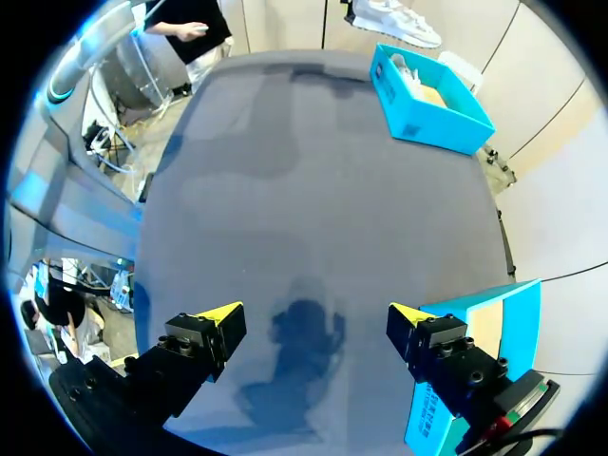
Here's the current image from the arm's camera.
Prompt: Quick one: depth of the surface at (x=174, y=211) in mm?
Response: 372 millimeters.

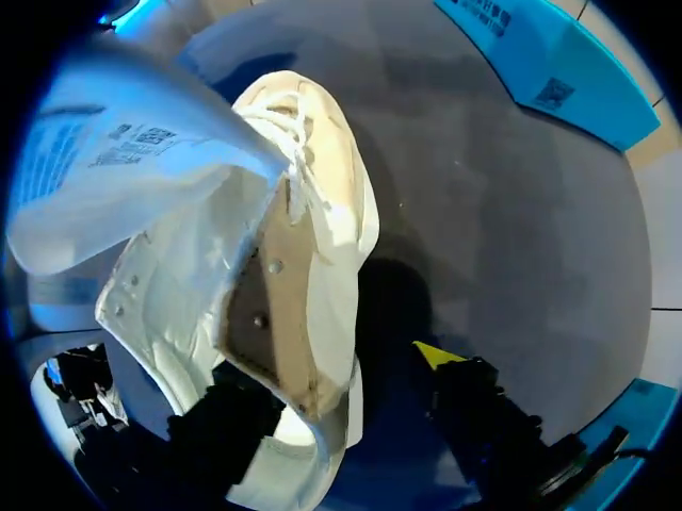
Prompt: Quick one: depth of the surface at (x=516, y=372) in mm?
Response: 132 millimeters.

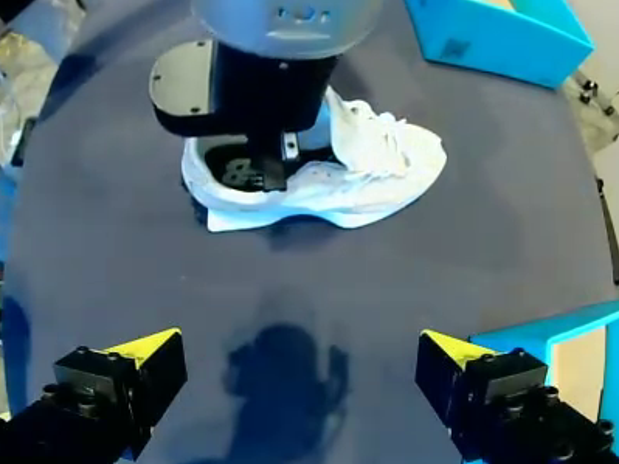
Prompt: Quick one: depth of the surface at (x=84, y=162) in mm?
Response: 370 millimeters.

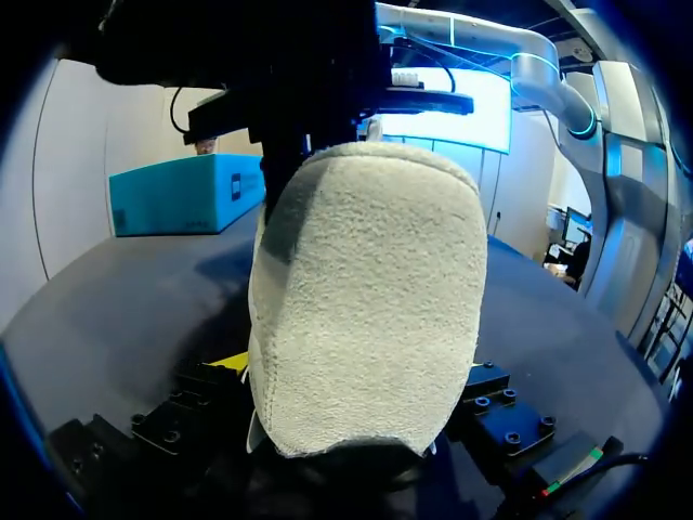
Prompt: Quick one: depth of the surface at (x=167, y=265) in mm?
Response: 236 millimeters.

